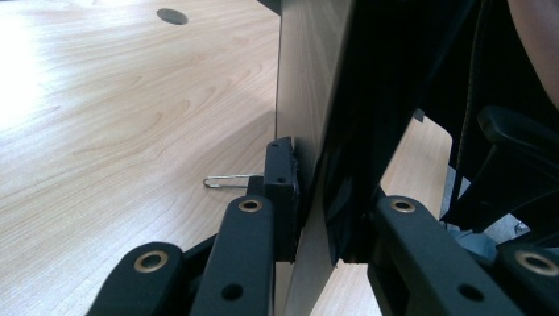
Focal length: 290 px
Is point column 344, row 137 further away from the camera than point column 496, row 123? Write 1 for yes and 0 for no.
0
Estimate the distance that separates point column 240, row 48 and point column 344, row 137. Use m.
0.463
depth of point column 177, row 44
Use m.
0.424
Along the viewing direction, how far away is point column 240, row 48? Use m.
0.482
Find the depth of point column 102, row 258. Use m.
0.212
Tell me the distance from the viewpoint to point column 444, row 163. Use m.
0.488
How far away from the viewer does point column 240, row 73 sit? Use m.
0.435
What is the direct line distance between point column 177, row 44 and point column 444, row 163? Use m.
0.477
